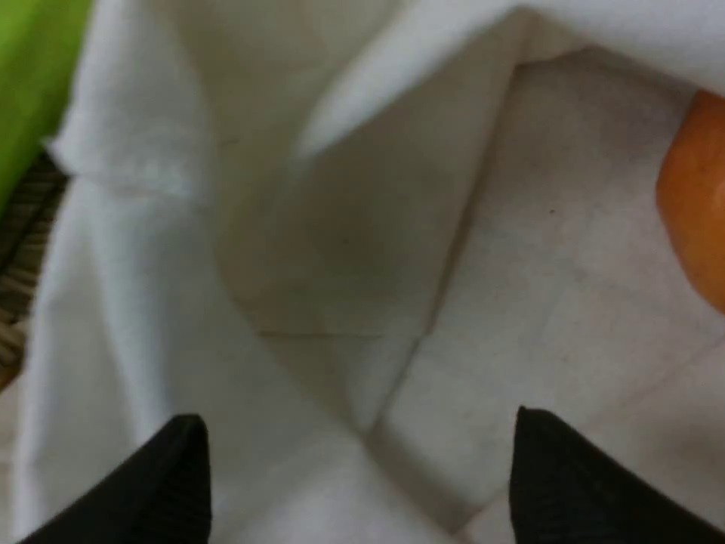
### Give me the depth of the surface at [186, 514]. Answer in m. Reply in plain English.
Measured from the camera, the surface at [186, 514] is 0.091 m away.

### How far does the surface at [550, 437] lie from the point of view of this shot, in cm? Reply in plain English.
Along the camera's viewing axis, the surface at [550, 437] is 9.8 cm out.

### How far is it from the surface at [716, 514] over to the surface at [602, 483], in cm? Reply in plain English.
A straight line from the surface at [716, 514] to the surface at [602, 483] would be 13.5 cm long.

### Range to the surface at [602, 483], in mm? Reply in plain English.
In this image, the depth of the surface at [602, 483] is roughly 85 mm.

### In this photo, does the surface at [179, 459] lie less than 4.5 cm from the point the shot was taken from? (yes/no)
no

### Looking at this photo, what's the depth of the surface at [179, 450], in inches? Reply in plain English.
The camera is separated from the surface at [179, 450] by 3.5 in.

